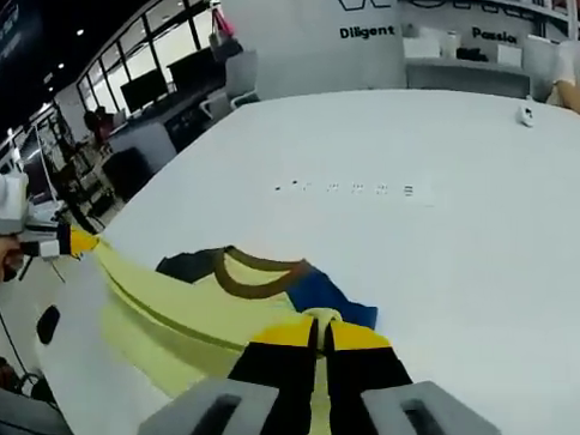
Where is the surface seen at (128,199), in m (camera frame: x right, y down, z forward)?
(-1.759, -0.167, 2.336)

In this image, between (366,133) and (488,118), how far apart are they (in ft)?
1.179

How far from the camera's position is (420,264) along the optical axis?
0.269 meters

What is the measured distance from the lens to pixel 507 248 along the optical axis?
0.762 ft

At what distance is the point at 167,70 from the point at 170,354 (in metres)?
4.412

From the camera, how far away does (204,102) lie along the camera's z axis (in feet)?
6.860

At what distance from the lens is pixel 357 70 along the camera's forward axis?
0.859 metres

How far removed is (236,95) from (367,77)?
4.218 ft

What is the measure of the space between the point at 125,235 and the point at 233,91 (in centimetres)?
194.5

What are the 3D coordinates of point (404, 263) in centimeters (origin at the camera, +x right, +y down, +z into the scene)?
(13.6, 5.6, 27.7)

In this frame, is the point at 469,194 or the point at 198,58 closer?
the point at 469,194

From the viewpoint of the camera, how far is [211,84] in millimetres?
2257

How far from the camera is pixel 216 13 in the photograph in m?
1.805

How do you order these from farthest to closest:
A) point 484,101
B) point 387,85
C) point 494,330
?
point 387,85
point 484,101
point 494,330

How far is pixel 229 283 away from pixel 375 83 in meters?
2.487

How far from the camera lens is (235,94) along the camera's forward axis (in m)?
2.041

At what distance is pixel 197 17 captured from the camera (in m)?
2.584

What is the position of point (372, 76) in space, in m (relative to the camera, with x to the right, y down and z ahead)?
(0.785, -1.397, 2.114)

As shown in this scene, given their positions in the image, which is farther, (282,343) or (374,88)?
(374,88)

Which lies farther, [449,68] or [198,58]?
[198,58]

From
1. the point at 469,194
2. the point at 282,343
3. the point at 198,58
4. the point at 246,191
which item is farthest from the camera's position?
the point at 198,58

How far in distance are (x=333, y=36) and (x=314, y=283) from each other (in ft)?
8.201

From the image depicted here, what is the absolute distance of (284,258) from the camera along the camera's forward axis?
336 mm
